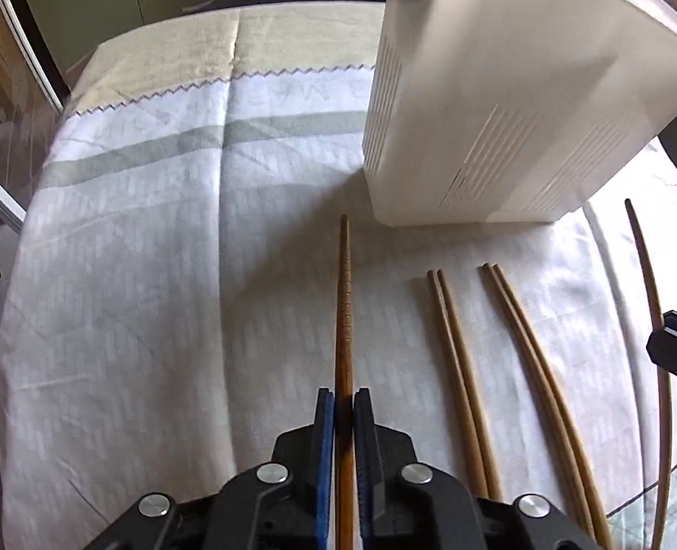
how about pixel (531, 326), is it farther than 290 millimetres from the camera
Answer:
No.
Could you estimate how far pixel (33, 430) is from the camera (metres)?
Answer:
0.141 metres.
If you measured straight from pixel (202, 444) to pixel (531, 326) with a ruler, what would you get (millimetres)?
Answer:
179 millimetres.
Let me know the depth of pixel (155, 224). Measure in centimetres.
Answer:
19.5 centimetres.
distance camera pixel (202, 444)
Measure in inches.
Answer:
6.0 inches.
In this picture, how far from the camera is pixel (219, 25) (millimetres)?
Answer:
283 millimetres.
